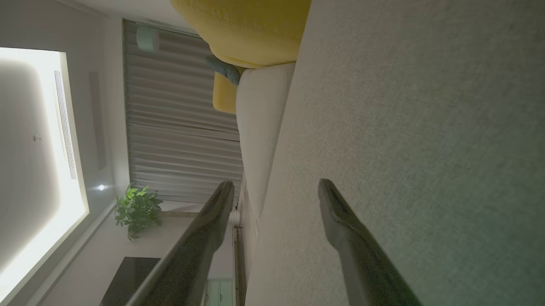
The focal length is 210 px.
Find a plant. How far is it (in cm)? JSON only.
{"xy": [137, 206], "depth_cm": 319.4}
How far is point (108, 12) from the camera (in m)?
2.599
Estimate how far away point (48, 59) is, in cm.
212.6
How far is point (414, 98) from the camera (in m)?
0.126
